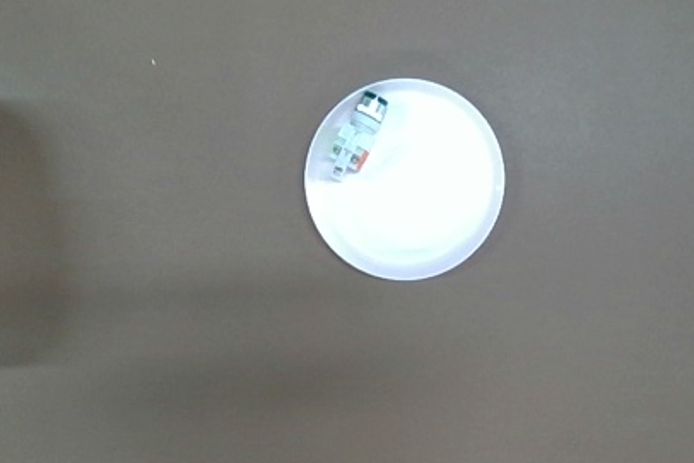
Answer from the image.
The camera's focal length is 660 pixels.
Determine the physical width of the plate. Round it.
18 centimeters
Estimate the distance between the camera and the plate. Round it.
63 centimeters
